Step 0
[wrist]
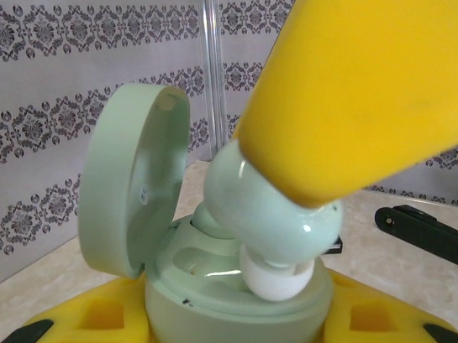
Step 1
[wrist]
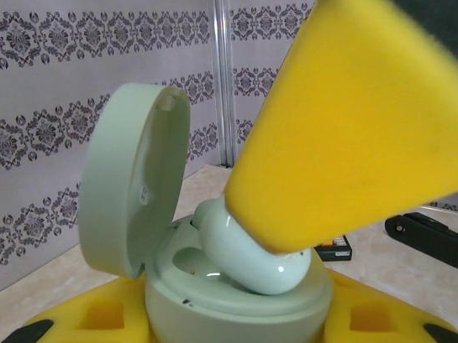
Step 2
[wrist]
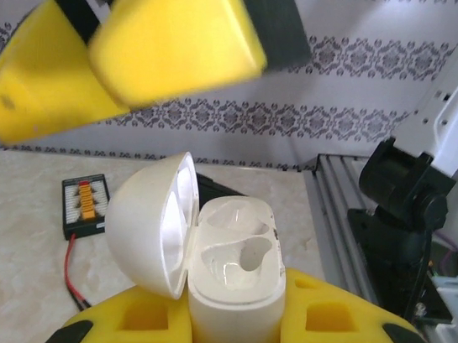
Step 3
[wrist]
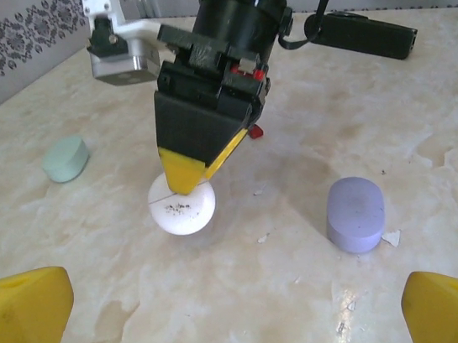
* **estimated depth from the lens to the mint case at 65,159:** 14.1 inches
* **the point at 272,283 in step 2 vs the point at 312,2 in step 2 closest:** the point at 272,283 in step 2
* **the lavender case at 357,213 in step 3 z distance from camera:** 9.3 inches
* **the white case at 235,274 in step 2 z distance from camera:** 2.8 inches
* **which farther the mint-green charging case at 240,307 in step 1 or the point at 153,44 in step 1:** the point at 153,44 in step 1
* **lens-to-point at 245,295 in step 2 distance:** 2.4 inches
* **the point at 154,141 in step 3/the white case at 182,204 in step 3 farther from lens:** the point at 154,141 in step 3
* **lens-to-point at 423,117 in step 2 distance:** 13.4 inches
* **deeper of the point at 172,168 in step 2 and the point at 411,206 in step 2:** the point at 411,206 in step 2
